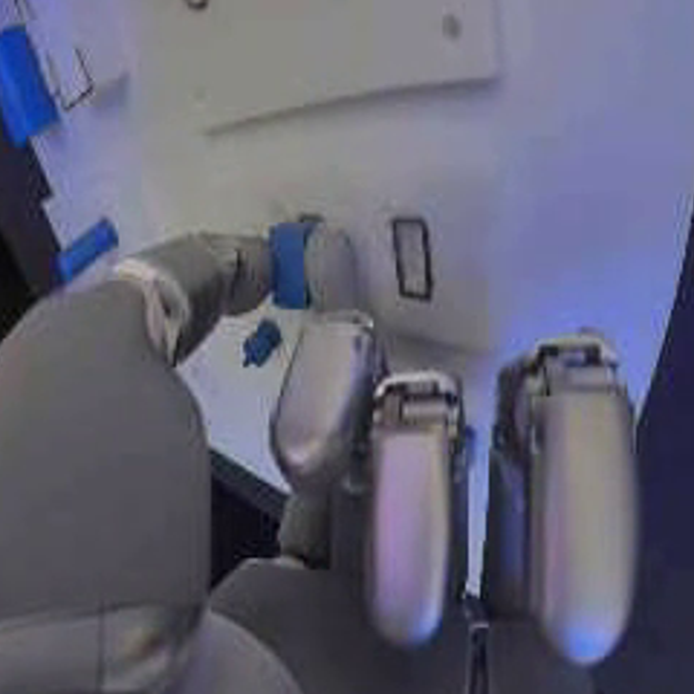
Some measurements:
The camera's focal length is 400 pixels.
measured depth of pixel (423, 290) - 13.5 centimetres
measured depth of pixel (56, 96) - 18.1 centimetres
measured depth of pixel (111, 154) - 18.4 centimetres
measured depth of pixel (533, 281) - 11.4 centimetres
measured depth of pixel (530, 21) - 7.7 centimetres
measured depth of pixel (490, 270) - 11.9 centimetres
